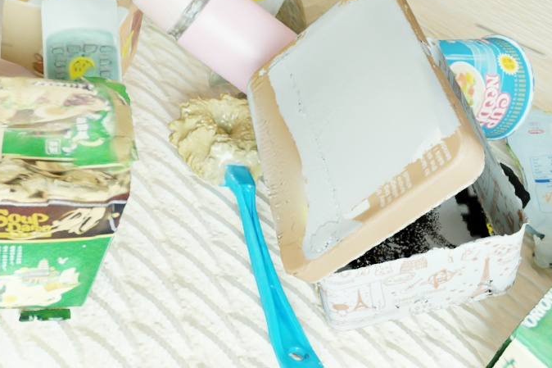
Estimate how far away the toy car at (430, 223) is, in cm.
57.0
